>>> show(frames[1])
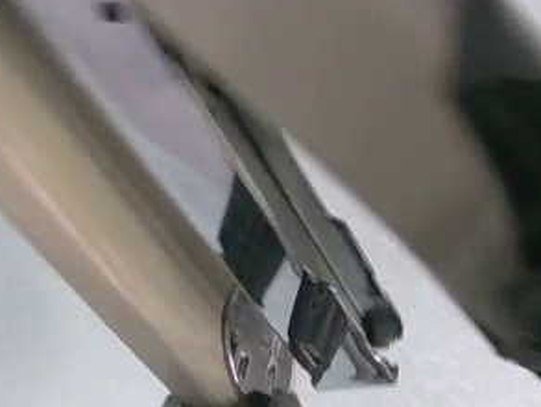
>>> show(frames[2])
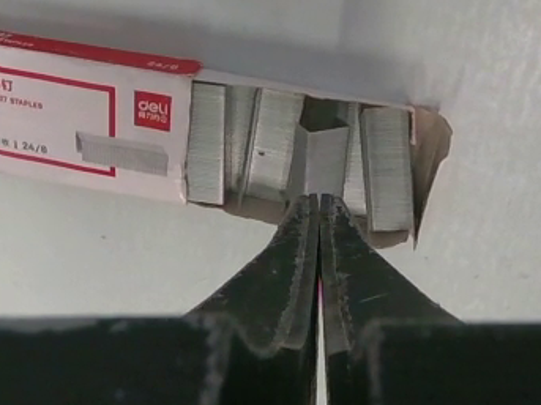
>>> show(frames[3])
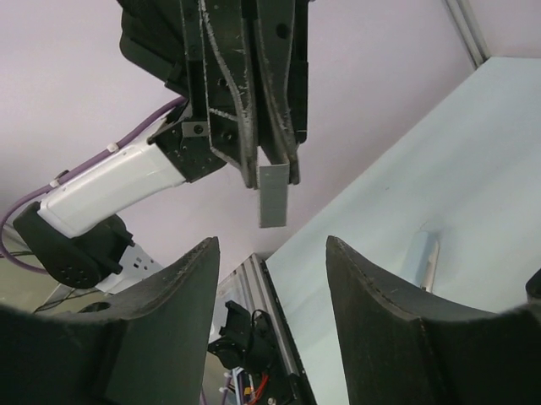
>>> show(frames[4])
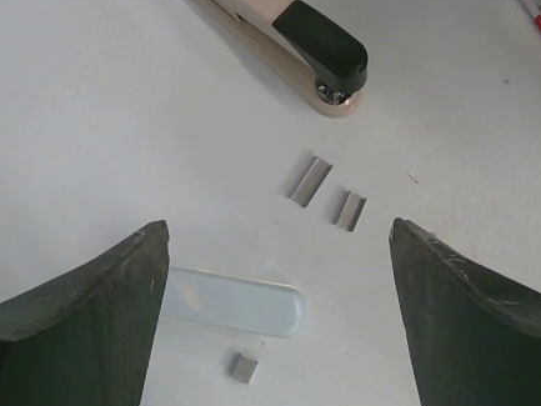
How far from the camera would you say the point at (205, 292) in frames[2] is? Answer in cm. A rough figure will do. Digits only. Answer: 21
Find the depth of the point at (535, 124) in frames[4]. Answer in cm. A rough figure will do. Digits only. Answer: 35
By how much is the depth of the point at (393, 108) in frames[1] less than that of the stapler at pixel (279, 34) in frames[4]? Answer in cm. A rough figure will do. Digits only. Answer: 22
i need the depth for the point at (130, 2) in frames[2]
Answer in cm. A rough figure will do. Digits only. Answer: 16
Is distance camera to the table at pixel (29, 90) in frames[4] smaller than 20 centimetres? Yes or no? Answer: no
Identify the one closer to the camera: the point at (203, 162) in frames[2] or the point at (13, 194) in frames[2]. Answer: point at (203, 162) in frames[2]
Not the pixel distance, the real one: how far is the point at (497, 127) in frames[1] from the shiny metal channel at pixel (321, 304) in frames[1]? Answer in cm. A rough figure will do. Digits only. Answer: 5
